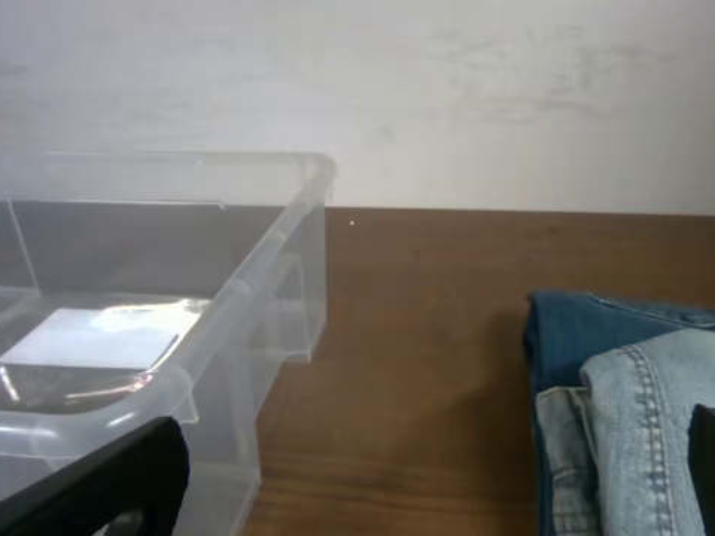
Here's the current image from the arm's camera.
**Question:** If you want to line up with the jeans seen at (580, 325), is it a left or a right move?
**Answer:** Right.

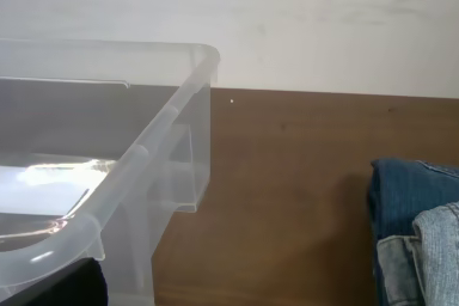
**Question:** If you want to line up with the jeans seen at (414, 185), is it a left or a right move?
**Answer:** Right.

